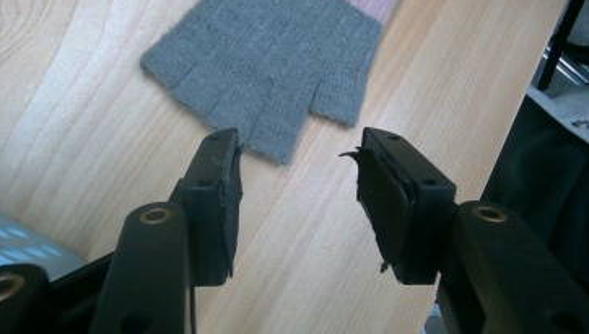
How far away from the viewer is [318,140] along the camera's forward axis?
7.94 inches

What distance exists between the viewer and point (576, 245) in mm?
243

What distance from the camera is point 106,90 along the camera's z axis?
17.4 centimetres

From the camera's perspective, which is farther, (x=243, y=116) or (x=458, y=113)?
(x=458, y=113)

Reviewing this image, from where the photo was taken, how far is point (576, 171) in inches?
10.16

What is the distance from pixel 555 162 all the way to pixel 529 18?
4.10 inches

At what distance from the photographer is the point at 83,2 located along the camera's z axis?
17.8 cm

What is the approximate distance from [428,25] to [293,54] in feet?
0.319

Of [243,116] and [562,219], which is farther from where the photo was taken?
[562,219]

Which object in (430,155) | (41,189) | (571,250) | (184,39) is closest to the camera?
(41,189)

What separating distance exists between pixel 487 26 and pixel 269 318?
0.775ft

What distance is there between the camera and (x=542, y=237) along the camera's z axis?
0.243 m

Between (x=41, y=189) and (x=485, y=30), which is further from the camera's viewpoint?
(x=485, y=30)

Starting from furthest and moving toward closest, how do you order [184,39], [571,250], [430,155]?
[571,250]
[430,155]
[184,39]

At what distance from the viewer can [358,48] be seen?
21.6cm

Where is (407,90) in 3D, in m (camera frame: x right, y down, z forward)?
(0.070, -0.048, 0.223)

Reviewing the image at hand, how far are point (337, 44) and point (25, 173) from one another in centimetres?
17.9

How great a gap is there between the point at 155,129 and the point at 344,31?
12.5cm

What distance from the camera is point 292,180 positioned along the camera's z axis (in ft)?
0.637

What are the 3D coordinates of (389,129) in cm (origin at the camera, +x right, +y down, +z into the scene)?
(5.7, -2.3, 21.6)

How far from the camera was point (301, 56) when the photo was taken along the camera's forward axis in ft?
0.674

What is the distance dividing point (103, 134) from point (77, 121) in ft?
0.045

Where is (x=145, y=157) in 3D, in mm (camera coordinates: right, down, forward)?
(-75, -5, 175)
